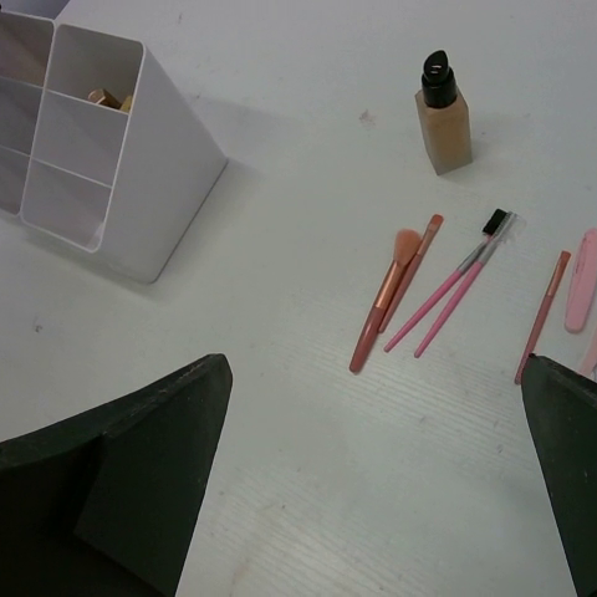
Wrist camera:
If this photo were rotated 180 degrees, would the red stick at <544, 316> end up left of centre?
yes

If this photo were turned upside down, would the red stick at <544, 316> show up to the right or left of the tan bottle at <442, 121>?
left

